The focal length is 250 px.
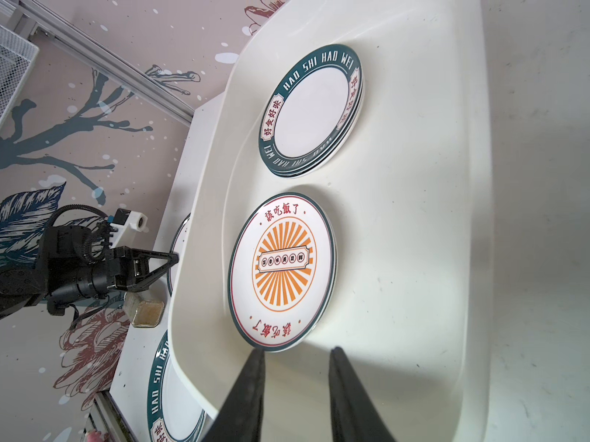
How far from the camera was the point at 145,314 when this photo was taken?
0.485 m

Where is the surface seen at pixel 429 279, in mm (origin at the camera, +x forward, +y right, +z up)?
(215, 116, -47)

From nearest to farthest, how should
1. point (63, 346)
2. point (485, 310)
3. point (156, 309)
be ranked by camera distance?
point (485, 310), point (156, 309), point (63, 346)

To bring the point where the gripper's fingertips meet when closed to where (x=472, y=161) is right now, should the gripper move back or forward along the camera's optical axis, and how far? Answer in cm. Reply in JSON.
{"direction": "forward", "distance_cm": 4.0}

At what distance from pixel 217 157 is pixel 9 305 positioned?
1.219 feet

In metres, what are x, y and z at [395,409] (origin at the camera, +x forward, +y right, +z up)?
(0.202, 0.081, -0.142)

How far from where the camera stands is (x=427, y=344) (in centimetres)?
20.4

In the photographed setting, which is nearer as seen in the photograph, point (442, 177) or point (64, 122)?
point (442, 177)

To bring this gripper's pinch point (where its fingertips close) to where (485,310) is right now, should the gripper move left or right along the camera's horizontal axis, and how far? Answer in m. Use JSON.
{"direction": "right", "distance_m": 0.091}

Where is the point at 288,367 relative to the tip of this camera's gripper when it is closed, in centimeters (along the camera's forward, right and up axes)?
(18.3, -0.8, -10.2)

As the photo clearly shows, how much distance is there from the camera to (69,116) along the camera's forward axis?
1.888 feet

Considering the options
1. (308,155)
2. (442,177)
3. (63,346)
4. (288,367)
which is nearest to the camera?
(442,177)

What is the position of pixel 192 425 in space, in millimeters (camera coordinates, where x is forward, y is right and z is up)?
(352, -144, -268)

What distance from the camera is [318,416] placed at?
215 millimetres

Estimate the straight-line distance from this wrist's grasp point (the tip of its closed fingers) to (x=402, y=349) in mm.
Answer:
160

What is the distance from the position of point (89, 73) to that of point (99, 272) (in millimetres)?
483

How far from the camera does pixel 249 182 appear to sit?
1.329ft

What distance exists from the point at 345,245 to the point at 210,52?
0.528m

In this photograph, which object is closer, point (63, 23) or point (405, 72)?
point (405, 72)

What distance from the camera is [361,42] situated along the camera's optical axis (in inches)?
13.33

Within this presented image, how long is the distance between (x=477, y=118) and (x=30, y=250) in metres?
0.783

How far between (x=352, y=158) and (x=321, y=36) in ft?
0.631

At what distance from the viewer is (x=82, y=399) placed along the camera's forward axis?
59.4cm

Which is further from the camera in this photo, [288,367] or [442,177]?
[288,367]

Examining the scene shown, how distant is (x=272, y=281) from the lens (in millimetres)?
318

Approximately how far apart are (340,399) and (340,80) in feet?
1.122

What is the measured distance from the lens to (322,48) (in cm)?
35.5
